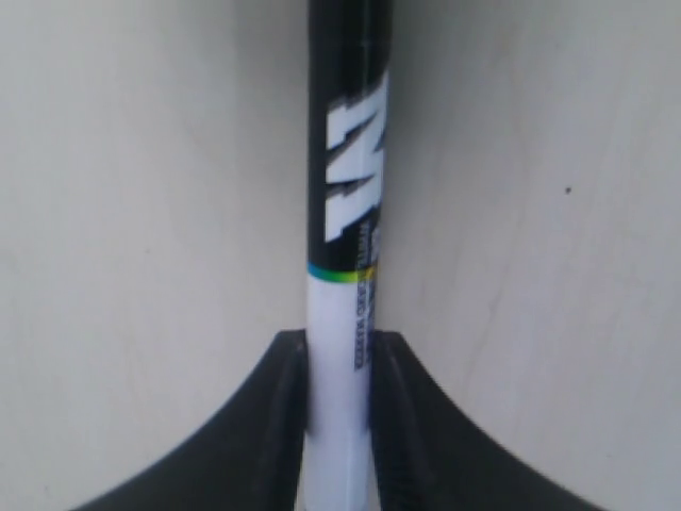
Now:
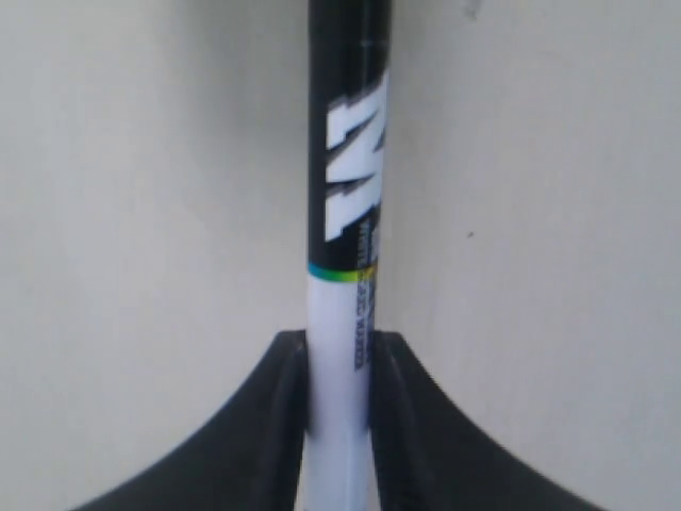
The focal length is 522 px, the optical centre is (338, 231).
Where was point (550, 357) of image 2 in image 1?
[626, 353]
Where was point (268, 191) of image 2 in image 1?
[280, 134]
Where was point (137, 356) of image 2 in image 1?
[103, 343]
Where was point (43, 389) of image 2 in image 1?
out of view
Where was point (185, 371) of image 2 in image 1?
[164, 362]
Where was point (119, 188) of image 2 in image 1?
[80, 126]
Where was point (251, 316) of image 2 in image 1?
[250, 297]
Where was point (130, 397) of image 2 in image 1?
[93, 392]
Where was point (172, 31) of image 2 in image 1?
out of view
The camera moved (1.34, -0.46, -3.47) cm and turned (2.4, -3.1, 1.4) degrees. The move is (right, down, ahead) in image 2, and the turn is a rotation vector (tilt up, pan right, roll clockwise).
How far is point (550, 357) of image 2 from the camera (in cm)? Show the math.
Same point in image 1: (626, 353)
Lens distortion: small
Without the rotation = (626, 353) rotated by (-2.4, 3.1, -1.4) degrees = (671, 373)
Parallax in x = 671 - 550 = 121 px
Pixels from centre = 671 - 338 = 333 px
Depth = (focal length × move right - pixels from centre × move ahead) / parallax = (522 × 1.34 - 333 × (-3.47)) / 121 = (699.48 - (-1155.51)) / 121 = 1854.99 / 121 = 15.3 cm
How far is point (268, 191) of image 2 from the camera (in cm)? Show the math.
Same point in image 1: (280, 134)
Lens distortion: small
Without the rotation = (280, 134) rotated by (-2.4, 3.1, -1.4) degrees = (307, 158)
Parallax in x = 307 - 268 = 39 px
Pixels from centre = 307 - 338 = -31 px
Depth = (focal length × move right - pixels from centre × move ahead) / parallax = (522 × 1.34 - (-31) × (-3.47)) / 39 = (699.48 - 107.57) / 39 = 591.91 / 39 = 15.2 cm
